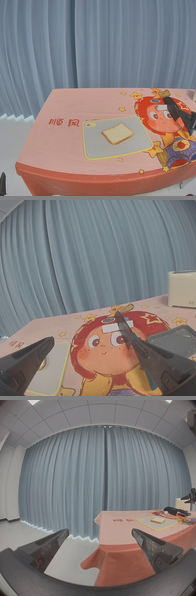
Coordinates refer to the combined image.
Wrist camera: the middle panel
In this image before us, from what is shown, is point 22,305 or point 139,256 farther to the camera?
point 22,305

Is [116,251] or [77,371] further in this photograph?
[116,251]

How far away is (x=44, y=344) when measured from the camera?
2.77 inches

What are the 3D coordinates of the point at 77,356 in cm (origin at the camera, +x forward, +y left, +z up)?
(21.3, 6.0, -17.4)

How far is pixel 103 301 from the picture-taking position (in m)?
1.03

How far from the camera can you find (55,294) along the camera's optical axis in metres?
1.01

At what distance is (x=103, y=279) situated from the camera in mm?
970

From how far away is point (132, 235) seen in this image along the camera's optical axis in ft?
2.57

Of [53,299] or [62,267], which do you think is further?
[53,299]

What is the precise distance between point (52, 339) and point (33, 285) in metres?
1.33

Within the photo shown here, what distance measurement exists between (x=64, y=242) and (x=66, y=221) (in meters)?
0.30

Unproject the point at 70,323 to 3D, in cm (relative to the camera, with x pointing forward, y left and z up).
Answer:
(42.8, 14.5, -13.5)

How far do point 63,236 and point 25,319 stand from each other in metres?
1.55

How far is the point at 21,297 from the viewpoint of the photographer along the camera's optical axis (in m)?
1.11

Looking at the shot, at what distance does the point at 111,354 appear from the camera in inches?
7.93

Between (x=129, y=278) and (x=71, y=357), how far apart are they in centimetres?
95.1

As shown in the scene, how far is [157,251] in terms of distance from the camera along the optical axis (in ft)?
2.73
